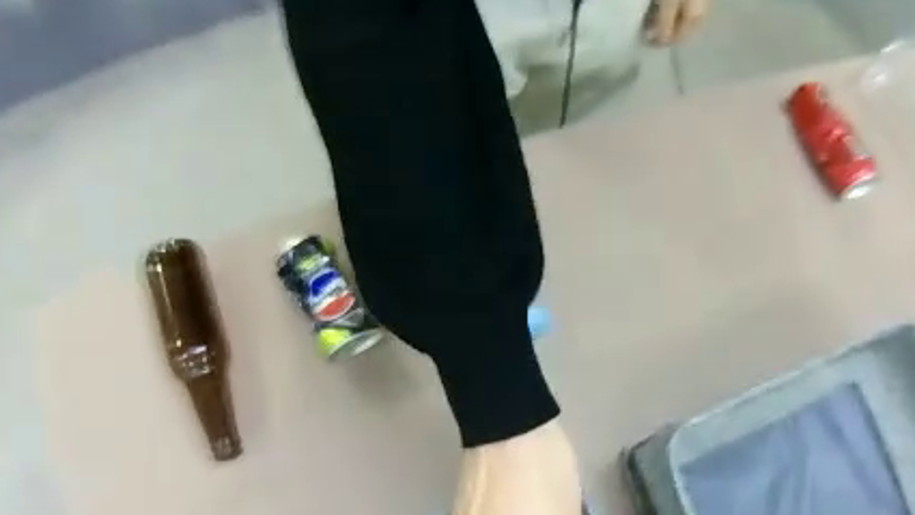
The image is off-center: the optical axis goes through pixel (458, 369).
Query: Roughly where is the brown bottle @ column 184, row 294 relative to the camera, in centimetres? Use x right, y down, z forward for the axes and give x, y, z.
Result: -23.2, -6.3, 63.1
